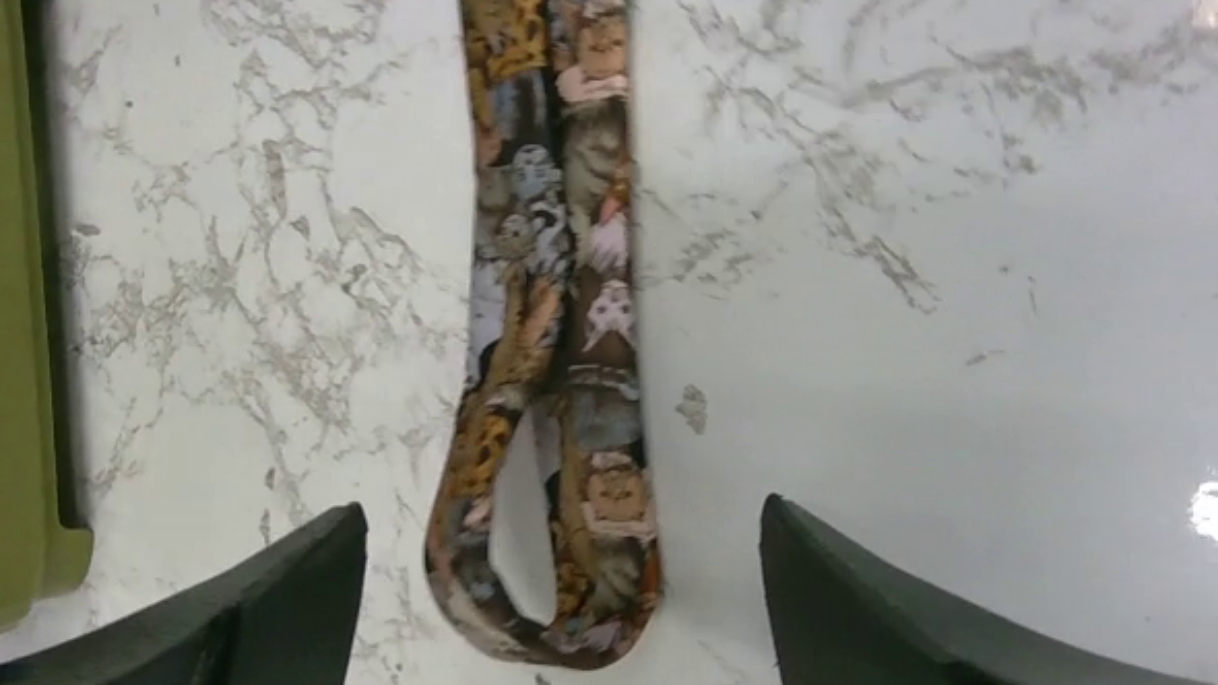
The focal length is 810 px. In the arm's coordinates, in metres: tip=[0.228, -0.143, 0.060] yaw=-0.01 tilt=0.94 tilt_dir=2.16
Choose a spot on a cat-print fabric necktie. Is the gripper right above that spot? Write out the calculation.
Cat-print fabric necktie: pixel (546, 23)
Where the gripper would land: (702, 471)
Error right in the image ~ -0.037 m
Error up in the image ~ 0.105 m
Image right, in the arm's axes = (cos(yaw), sin(yaw)) = (cos(-0.01), sin(-0.01)) = (1.000, -0.010)
Image up, in the arm's axes = (-sin(yaw), cos(yaw)) = (0.010, 1.000)
Move = error right * image right + error up * image up = -0.037 * (1.000, -0.010) + 0.105 * (0.010, 1.000) = (-0.036, 0.105) m
Goal = tip + move = (0.228, -0.143) + (-0.036, 0.105) = (0.192, -0.038) m
Length of the move = sqrt((-0.036)**2 + 0.105**2) = 0.111 m
Lined up (within 0.02 m)? 0.111 >= 0.02, so no
